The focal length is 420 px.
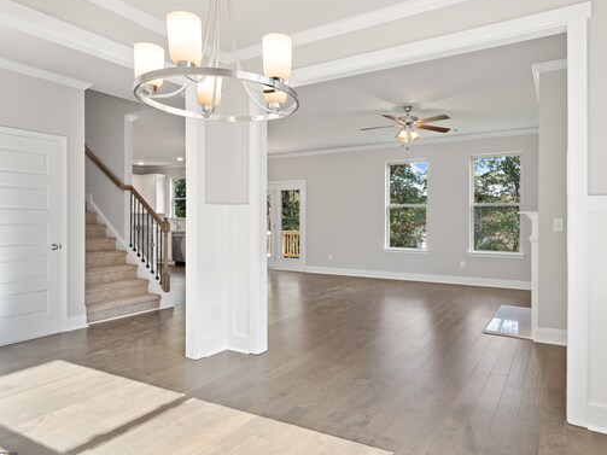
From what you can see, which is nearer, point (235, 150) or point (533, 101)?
point (235, 150)

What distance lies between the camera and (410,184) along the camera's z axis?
8.23 meters

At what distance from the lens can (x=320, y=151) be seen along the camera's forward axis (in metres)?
9.19

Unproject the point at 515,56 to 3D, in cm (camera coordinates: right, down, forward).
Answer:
(201, -162, 381)

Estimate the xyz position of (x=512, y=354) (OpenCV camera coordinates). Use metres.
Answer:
(1.87, 1.13, 3.66)

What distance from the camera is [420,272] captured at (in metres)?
8.09

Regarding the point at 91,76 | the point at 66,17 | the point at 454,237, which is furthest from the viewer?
the point at 454,237

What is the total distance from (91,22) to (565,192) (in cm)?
422

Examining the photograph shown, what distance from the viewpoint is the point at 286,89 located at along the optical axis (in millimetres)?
1908

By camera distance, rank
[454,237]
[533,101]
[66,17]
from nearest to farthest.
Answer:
[66,17]
[533,101]
[454,237]

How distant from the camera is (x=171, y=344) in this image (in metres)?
4.11

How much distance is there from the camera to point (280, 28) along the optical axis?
3.37 metres

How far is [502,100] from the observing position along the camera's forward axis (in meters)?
5.26

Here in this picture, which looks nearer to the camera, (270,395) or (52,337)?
(270,395)

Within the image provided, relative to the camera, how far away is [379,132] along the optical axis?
721 cm

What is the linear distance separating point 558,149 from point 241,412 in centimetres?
362

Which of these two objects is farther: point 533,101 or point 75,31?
point 533,101

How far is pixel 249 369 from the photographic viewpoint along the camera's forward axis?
3371mm

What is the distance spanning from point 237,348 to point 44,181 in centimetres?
264

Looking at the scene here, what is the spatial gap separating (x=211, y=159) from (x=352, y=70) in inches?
58.9

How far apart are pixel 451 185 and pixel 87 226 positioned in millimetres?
6055

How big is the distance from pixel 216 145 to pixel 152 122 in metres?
3.70

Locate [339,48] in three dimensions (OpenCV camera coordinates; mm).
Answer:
(291, -1419, 3283)
